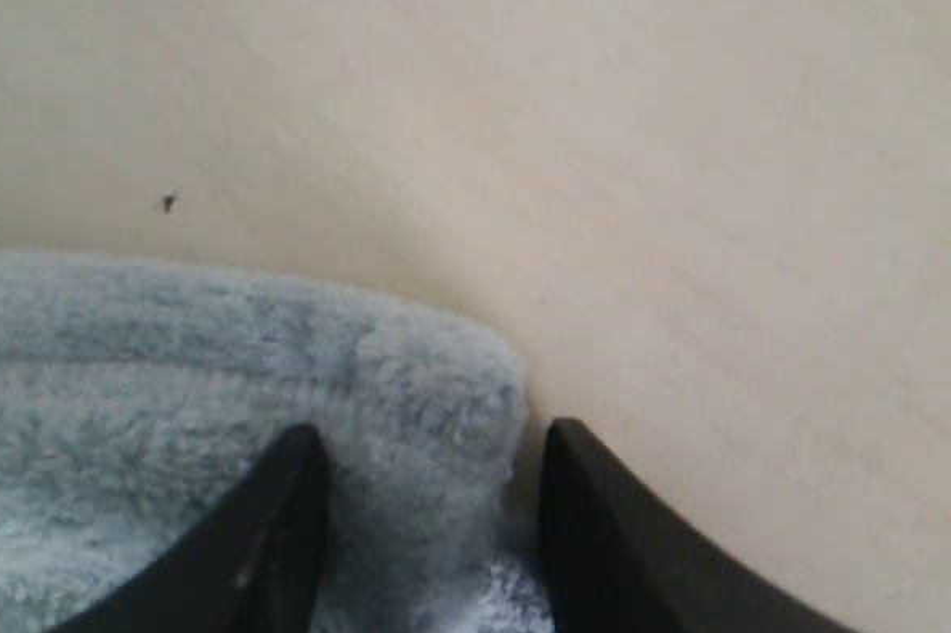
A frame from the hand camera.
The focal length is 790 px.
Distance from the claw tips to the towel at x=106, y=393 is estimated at 1.9 inches.
